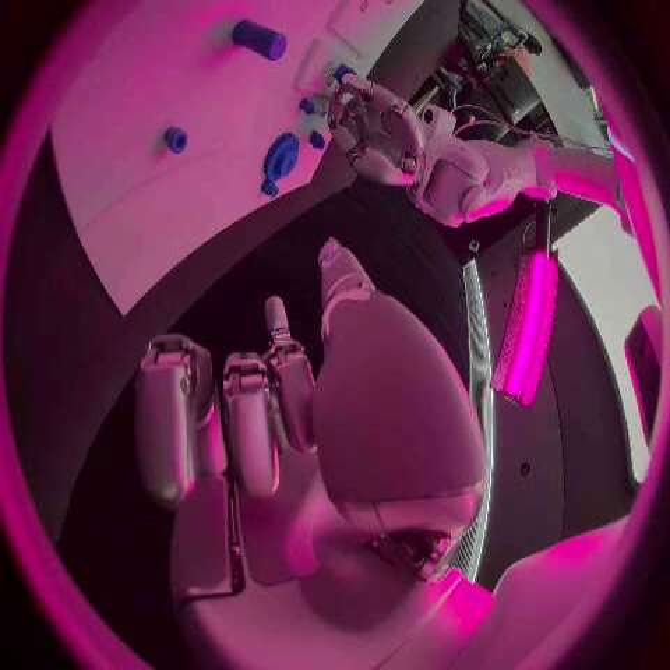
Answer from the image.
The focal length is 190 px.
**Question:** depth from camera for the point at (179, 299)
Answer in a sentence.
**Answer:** That's 0.231 m.

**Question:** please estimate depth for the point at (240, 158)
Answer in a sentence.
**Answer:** It's 0.160 m away.

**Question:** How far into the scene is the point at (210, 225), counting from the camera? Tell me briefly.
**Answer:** 0.194 m or so.

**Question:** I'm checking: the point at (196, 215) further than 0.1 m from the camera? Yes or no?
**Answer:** Yes

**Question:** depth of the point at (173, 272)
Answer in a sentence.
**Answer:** It's roughly 0.187 m from the lens.

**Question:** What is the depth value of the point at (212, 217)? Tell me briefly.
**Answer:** 0.189 m or so.

